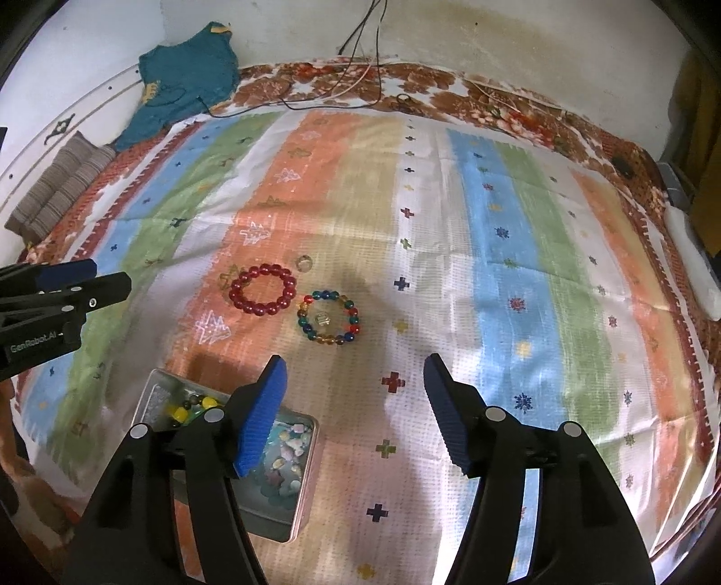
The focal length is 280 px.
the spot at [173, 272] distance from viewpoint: 28.6 centimetres.
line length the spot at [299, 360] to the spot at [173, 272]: 19.9 centimetres.
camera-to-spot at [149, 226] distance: 33.4 centimetres.
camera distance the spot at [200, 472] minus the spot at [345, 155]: -37.7 centimetres.
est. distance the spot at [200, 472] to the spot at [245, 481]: 17.7 centimetres.
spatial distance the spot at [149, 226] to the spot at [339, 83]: 63.2 centimetres.
